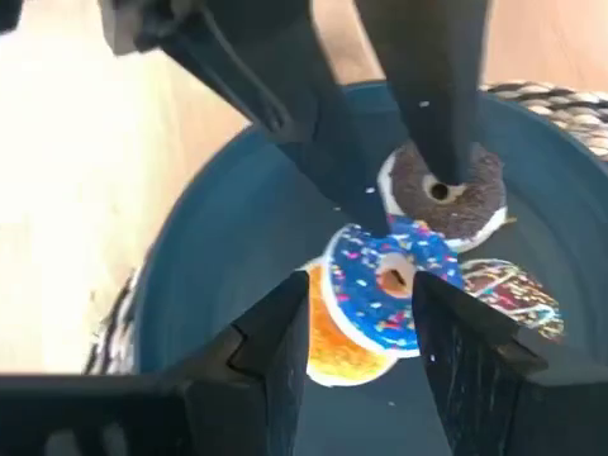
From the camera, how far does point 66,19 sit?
0.237 meters

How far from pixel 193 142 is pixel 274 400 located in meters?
0.168

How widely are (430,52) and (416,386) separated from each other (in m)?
0.123

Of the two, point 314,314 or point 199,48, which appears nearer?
point 199,48

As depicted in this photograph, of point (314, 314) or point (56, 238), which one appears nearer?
point (314, 314)

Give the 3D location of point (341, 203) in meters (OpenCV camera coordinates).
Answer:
(0.010, -0.006, 0.107)

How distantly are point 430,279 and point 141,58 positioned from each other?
20.1 cm

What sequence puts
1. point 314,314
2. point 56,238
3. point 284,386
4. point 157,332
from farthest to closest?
1. point 56,238
2. point 157,332
3. point 314,314
4. point 284,386

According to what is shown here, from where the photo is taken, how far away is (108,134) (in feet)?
0.712

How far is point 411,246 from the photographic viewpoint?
136 millimetres

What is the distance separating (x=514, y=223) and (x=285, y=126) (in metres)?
0.115

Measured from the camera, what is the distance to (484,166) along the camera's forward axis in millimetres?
155

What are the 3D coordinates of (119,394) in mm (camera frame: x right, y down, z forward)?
(-15, 14, 35)

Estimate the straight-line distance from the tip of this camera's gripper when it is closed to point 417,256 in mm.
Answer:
35

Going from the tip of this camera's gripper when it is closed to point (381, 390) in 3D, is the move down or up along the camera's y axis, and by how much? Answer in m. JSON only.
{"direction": "down", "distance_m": 0.047}

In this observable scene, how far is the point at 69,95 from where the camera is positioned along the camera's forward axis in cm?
22.6

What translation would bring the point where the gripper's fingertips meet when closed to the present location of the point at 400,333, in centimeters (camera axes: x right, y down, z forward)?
(1.3, 1.4, 1.5)

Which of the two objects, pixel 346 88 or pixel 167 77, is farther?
pixel 167 77

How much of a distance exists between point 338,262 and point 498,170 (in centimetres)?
7.6

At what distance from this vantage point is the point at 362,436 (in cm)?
16.0

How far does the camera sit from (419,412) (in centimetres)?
15.8

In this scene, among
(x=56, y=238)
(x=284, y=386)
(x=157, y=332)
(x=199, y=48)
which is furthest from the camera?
(x=56, y=238)

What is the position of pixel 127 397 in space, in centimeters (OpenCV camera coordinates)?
(-1.5, 1.4, 3.5)

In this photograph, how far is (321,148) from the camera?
0.302 ft

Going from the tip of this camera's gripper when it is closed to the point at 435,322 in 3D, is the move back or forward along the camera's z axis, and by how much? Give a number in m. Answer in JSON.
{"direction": "back", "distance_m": 0.022}

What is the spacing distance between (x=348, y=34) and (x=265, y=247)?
11.9cm

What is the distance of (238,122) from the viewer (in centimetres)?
20.8
